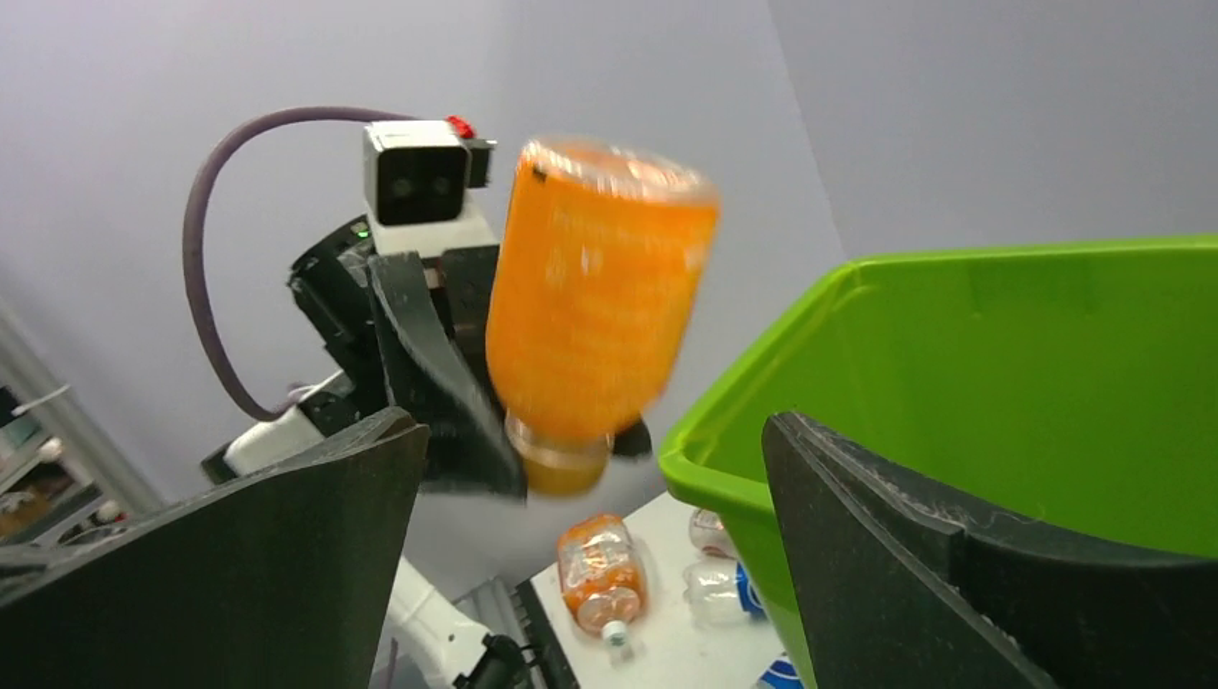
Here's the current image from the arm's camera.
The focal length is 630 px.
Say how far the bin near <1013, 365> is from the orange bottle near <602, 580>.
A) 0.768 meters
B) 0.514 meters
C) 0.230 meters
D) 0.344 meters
B
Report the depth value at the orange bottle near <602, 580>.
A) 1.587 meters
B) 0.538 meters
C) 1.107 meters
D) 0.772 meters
D
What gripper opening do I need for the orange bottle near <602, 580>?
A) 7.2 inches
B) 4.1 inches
B
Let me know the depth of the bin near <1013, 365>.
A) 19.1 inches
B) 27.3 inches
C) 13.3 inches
A
